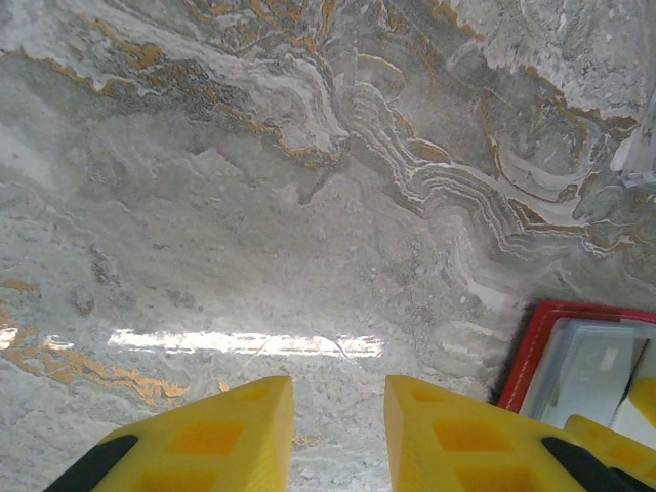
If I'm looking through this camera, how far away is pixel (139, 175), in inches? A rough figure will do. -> 4 inches
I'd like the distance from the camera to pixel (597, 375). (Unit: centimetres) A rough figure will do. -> 18 centimetres
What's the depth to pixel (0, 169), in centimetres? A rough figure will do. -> 9 centimetres
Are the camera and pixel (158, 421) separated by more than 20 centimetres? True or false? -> false
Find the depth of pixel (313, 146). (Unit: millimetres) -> 110 millimetres
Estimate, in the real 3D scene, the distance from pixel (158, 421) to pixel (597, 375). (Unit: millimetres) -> 186 millimetres
